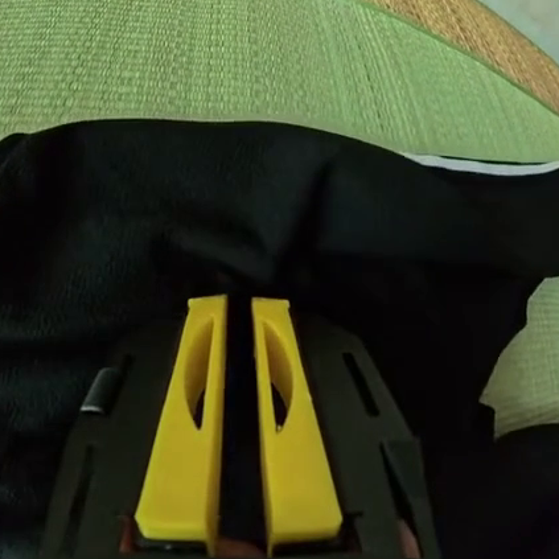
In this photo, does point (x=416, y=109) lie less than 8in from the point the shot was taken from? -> Nope.
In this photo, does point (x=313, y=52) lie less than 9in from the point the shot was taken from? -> Nope.
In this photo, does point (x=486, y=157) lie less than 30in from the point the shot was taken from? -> Yep.
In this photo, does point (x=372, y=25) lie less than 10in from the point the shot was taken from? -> Nope.
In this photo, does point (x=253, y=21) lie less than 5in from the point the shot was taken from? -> Nope.
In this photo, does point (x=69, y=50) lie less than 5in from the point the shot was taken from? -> Nope.
